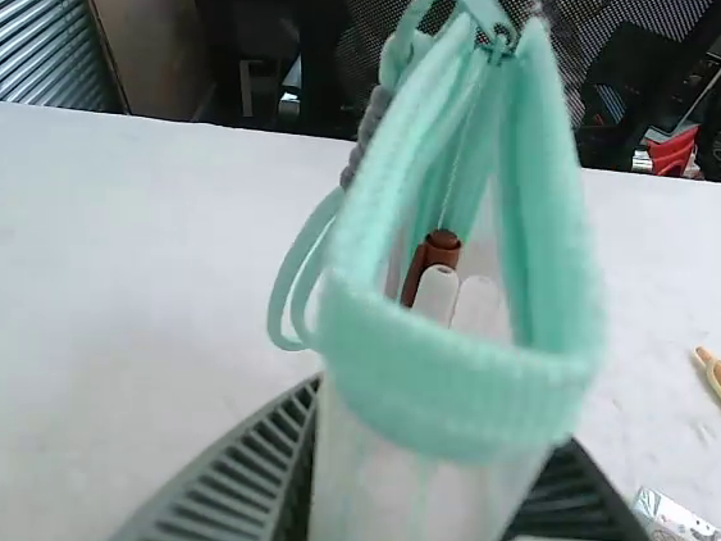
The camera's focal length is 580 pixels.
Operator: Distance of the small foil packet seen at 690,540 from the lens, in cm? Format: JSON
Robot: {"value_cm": 25.6}
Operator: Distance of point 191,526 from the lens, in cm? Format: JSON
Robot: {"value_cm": 11.5}
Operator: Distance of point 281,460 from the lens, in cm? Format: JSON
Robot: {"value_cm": 13.2}
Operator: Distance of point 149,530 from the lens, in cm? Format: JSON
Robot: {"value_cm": 11.2}
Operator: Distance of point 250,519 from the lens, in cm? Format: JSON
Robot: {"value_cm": 11.8}
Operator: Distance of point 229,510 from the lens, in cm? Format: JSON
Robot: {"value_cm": 12.0}
